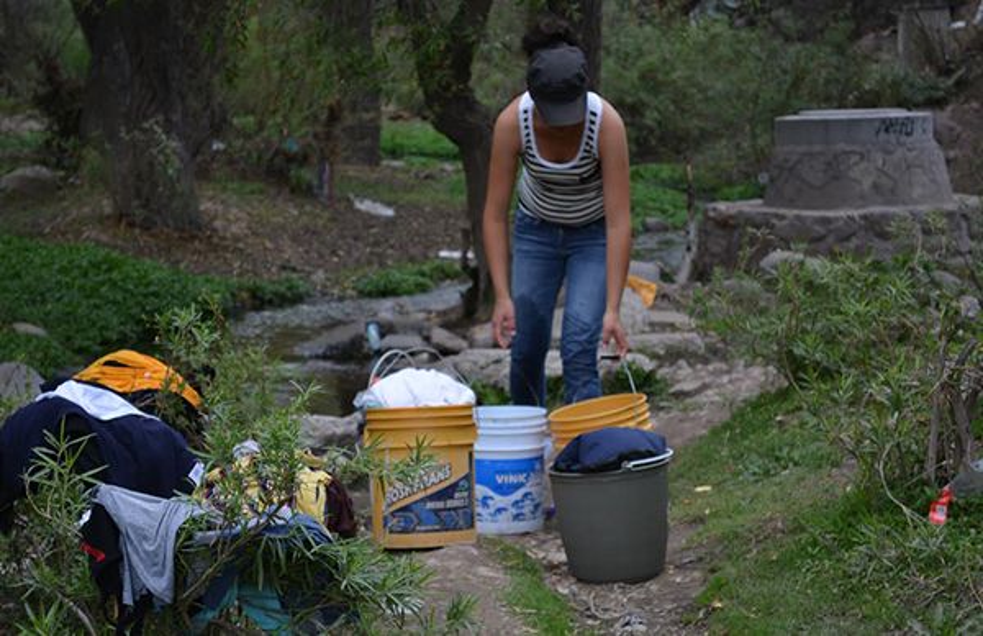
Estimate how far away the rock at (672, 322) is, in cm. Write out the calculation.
Opposite edges: (647, 321), (694, 321)
True size ≈ 32.6 cm
Size in pixels = 694 − 647 = 47 px
Focal length ≈ 1630 px
Distance from the camera = focal length × true size / size in pixels = 1630 × 32.6 / 47 = 1130.6 cm
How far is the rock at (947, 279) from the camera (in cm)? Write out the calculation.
Opposite edges: (932, 271), (962, 289)
True size ≈ 14.3 cm
Size in pixels = √((962 − 932)² + (289 − 271)²) = 35 px
Distance from the camera = focal length × true size / size in pixels = 1630 × 14.3 / 35 = 666.0 cm
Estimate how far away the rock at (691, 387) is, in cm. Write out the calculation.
Opposite edges: (668, 392), (709, 384)
True size ≈ 23.4 cm
Size in pixels = √((709 − 668)² + (392 − 384)²) = 42 px
Distance from the camera = focal length × true size / size in pixels = 1630 × 23.4 / 42 = 908.1 cm
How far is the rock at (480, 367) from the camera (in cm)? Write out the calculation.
Opposite edges: (441, 364), (509, 367)
True size ≈ 40.8 cm
Size in pixels = √((509 − 441)² + (367 − 364)²) = 68 px
Distance from the camera = focal length × true size / size in pixels = 1630 × 40.8 / 68 = 978.0 cm
